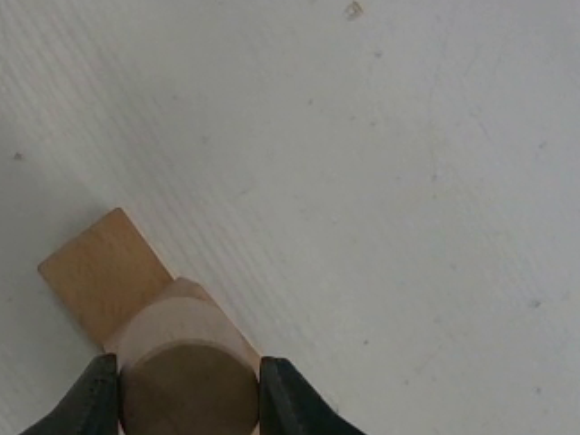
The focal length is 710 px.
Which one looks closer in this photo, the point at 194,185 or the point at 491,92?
the point at 194,185

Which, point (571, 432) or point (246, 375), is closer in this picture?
point (246, 375)

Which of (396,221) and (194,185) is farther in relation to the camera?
(396,221)

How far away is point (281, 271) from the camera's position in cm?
25.3

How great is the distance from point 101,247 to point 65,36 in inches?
3.13

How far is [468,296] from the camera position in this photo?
27.3cm

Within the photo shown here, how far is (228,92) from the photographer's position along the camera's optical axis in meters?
0.250

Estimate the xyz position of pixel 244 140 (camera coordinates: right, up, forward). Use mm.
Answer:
(-17, 27, 251)

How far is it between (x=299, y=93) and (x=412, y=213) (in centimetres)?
6.0

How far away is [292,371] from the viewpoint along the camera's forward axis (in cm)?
12.8

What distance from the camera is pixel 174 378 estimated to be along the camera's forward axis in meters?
0.134

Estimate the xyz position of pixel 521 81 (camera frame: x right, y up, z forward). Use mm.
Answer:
(86, 51, 282)

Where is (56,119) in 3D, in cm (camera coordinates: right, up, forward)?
(-7.9, 3.3, 23.3)

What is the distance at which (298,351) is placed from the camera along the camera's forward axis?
253 millimetres

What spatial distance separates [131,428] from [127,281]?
0.076 m

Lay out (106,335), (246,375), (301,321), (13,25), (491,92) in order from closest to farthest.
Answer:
(246,375) < (106,335) < (13,25) < (301,321) < (491,92)

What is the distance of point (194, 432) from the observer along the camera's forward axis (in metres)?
0.137

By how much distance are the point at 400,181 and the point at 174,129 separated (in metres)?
0.085

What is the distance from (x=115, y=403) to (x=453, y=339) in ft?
0.611

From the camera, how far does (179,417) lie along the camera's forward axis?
136mm

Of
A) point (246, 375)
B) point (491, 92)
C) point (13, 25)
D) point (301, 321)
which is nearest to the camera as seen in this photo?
point (246, 375)

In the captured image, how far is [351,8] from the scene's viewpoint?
26.4cm

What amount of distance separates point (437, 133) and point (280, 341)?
0.096 m
